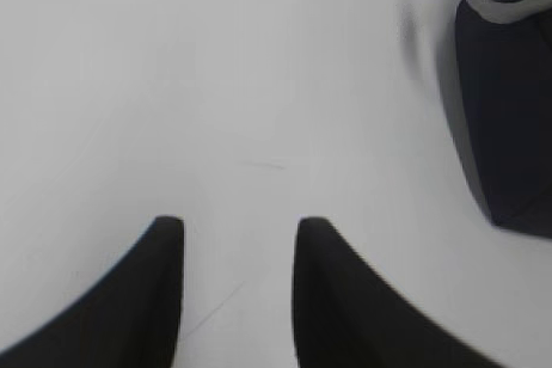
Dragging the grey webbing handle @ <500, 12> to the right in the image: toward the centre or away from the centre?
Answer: Away from the centre
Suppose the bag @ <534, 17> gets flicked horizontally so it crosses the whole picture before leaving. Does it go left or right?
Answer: Left
